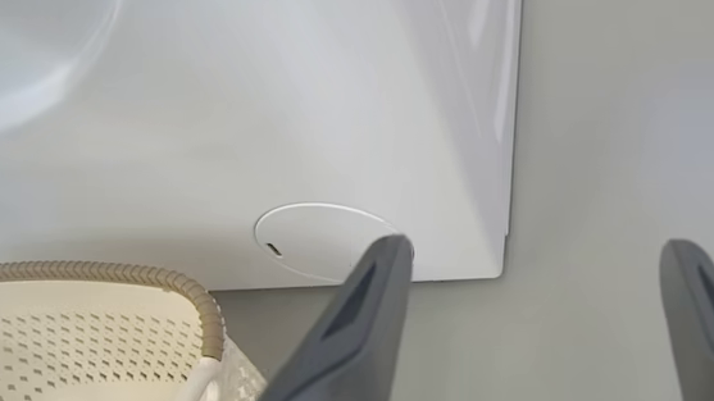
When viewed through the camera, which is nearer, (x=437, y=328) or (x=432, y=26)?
(x=432, y=26)

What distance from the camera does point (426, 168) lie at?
36.3 cm

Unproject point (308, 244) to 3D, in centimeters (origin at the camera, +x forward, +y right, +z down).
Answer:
(46.4, -3.2, 3.0)

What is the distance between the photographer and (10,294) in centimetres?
48.1

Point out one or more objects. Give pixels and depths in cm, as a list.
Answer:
- washing machine [208,14]: 29.4 cm

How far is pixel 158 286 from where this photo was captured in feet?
1.35

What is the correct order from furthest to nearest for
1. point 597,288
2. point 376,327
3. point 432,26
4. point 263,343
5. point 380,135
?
1. point 263,343
2. point 597,288
3. point 380,135
4. point 432,26
5. point 376,327

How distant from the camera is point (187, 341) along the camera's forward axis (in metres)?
0.46

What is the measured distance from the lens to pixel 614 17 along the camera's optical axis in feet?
1.92

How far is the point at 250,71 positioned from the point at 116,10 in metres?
0.06

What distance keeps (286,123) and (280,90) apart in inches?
1.00

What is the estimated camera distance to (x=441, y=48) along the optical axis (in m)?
0.32

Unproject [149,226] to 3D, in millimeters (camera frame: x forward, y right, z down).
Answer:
(475, -137, 16)

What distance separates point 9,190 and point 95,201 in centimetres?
5.4

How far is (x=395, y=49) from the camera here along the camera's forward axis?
0.29m

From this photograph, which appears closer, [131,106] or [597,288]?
[131,106]

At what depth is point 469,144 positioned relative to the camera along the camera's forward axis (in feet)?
1.18

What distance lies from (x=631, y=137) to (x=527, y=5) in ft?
0.71
